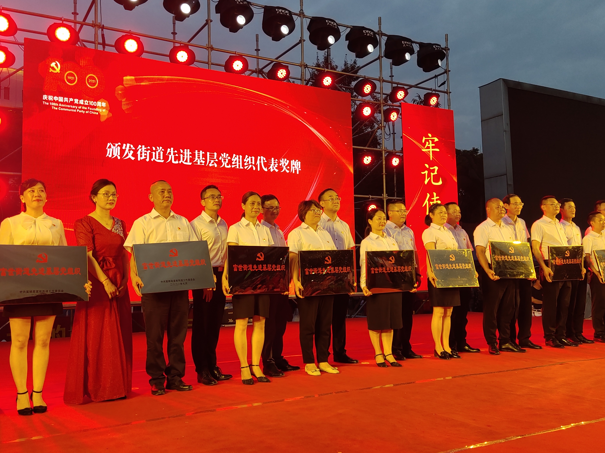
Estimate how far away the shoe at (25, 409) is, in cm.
390.4
